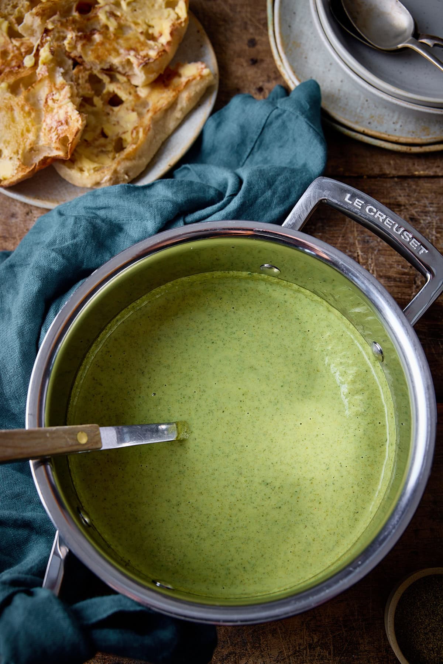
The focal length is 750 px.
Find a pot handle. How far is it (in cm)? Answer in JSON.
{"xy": [56, 565], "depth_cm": 45.7}
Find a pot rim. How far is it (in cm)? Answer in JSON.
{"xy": [418, 433], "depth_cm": 46.9}
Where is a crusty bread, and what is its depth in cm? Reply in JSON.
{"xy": [129, 122], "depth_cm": 58.1}
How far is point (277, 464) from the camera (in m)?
0.524
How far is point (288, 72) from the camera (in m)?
0.606
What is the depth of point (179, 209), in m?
0.547
